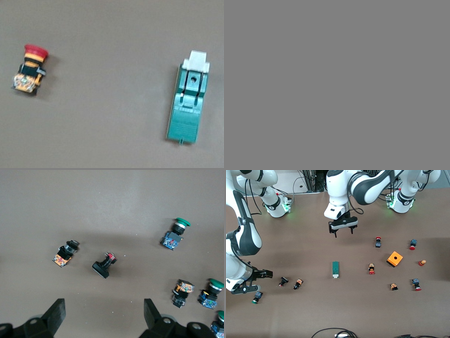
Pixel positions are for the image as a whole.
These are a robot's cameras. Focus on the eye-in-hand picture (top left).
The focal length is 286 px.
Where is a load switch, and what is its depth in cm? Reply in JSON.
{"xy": [188, 103], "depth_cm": 43.0}
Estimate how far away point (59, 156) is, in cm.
45.4
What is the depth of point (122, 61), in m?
0.475
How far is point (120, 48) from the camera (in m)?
0.479
